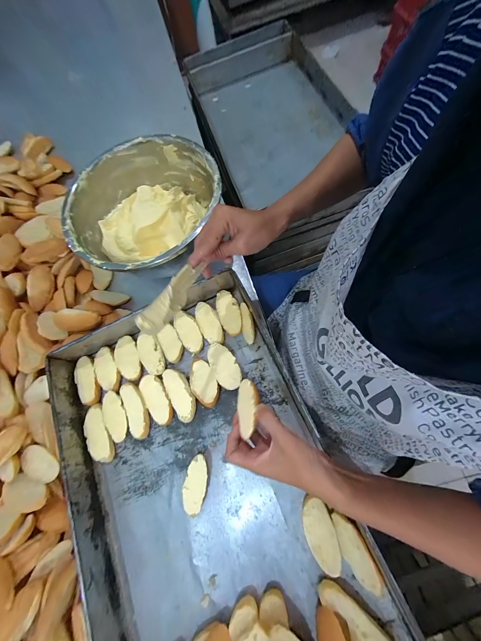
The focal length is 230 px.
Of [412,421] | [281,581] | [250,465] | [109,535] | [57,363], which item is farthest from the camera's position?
[57,363]

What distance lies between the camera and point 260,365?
0.41m

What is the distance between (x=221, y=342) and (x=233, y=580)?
0.34 m

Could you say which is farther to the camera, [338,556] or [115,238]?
[115,238]

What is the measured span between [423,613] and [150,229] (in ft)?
3.04

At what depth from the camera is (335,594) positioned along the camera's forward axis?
0.29 m

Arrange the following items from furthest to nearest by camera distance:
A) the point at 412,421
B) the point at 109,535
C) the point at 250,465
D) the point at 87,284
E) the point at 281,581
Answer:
the point at 87,284
the point at 109,535
the point at 281,581
the point at 250,465
the point at 412,421

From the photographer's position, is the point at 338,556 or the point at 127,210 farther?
the point at 127,210

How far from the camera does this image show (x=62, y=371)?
41.1 cm

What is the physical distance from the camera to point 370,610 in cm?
29.6

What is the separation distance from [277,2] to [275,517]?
7.950 ft

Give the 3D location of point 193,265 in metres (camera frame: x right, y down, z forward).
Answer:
(-0.059, -0.069, 0.289)

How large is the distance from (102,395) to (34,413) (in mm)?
116

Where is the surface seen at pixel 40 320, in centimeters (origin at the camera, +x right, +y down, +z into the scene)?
(-37.2, 0.0, 42.7)

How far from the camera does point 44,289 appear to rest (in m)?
0.47

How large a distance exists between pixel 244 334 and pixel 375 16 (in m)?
2.64

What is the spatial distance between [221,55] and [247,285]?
0.82m

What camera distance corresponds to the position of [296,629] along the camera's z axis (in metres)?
0.30

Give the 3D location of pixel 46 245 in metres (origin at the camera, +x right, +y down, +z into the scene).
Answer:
(-0.383, -0.148, 0.454)

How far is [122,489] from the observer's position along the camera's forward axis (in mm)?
377

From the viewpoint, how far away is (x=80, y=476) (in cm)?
35.5

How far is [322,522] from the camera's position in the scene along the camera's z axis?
1.043ft

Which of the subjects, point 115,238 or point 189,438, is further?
point 115,238
